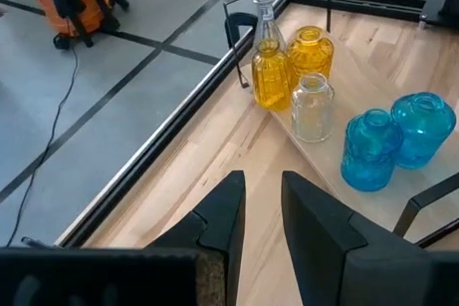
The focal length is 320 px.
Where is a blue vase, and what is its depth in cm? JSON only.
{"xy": [424, 116], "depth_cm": 36.1}
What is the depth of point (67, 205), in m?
1.56
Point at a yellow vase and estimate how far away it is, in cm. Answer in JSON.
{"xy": [311, 48], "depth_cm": 47.9}
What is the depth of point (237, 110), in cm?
60.6
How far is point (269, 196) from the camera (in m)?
0.48
